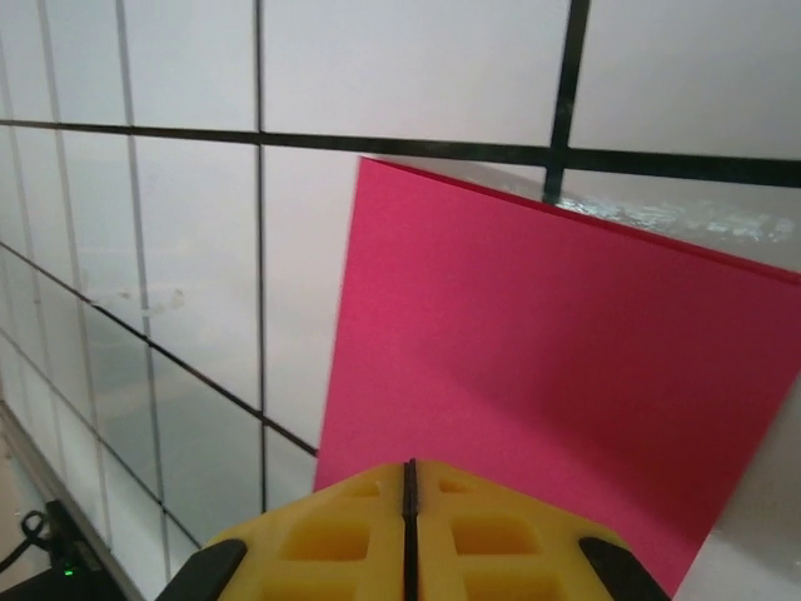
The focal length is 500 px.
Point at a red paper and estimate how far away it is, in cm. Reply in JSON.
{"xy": [598, 366], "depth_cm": 9.2}
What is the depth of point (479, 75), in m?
0.103
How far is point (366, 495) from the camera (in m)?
0.077
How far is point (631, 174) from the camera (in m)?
0.087
